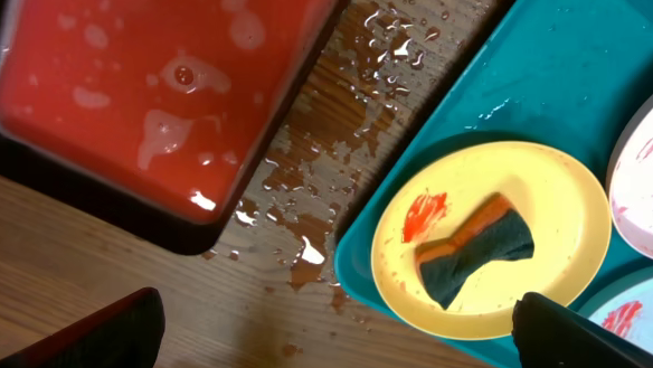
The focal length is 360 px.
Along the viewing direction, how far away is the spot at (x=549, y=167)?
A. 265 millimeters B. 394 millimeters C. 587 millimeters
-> A. 265 millimeters
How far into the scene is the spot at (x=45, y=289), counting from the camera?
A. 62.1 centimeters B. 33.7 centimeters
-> B. 33.7 centimeters
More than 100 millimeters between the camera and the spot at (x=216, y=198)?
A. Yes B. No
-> A. Yes
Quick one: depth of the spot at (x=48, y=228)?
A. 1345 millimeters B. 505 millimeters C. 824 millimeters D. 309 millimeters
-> D. 309 millimeters
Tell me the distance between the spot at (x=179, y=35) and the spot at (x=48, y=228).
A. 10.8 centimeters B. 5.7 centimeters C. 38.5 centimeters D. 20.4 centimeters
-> D. 20.4 centimeters
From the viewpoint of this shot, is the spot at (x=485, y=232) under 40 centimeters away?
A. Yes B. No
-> A. Yes
